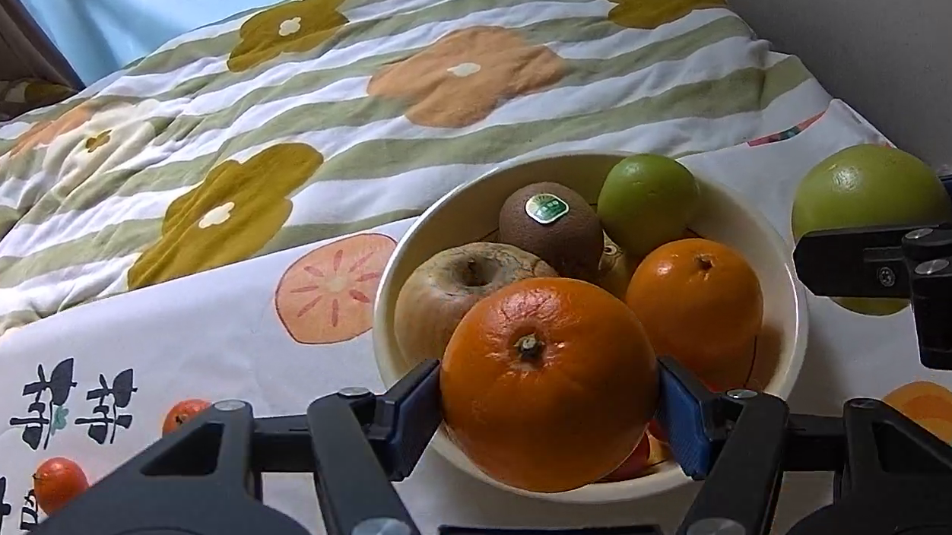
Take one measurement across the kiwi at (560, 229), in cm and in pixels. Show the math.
Physical span ≈ 5.7 cm
Endpoints: (507, 199), (602, 252)
Span in pixels = √((602 - 507)² + (252 - 199)²) = 109 px
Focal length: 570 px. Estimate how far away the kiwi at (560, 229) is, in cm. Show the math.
Depth = focal length · physical span / span in pixels = 570 · 5.7 / 109 = 29.8 cm
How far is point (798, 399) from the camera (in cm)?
24.3
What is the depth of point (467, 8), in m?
0.964
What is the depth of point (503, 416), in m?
0.122
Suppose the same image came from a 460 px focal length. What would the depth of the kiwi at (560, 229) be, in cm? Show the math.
Depth = focal length · physical span / span in pixels = 460 · 5.7 / 109 = 24.1 cm
